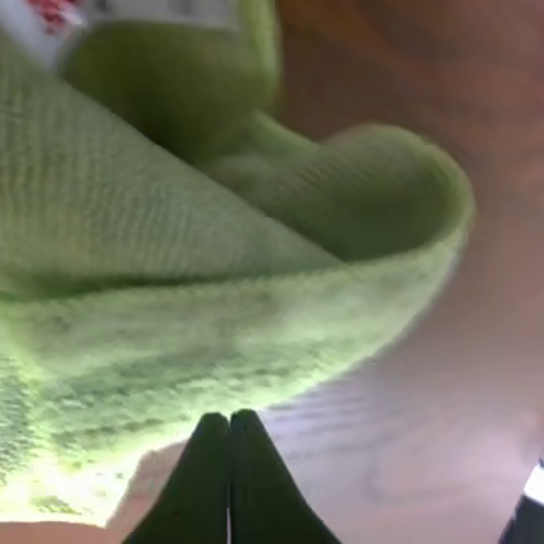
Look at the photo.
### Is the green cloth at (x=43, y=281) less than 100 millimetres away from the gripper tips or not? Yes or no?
yes

